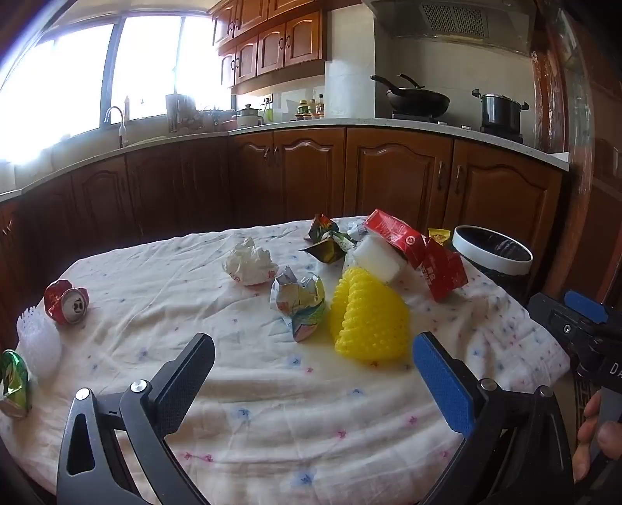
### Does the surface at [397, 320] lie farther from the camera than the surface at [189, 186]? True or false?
false

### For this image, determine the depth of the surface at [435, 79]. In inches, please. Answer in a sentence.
In this image, the depth of the surface at [435, 79] is roughly 39.7 in.

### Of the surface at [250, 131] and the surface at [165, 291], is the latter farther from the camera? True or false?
false

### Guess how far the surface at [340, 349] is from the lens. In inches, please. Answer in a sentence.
The estimated depth of the surface at [340, 349] from the camera is 9.2 in.

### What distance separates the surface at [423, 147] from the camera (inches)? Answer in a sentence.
Relative to the camera, the surface at [423, 147] sits at a depth of 31.7 in.

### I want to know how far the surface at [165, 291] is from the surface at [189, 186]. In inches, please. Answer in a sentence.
The estimated distance from the surface at [189, 186] to the surface at [165, 291] is 50.1 in.

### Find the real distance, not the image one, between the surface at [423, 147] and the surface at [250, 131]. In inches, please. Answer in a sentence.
The vector from the surface at [423, 147] to the surface at [250, 131] has a length of 40.7 in.

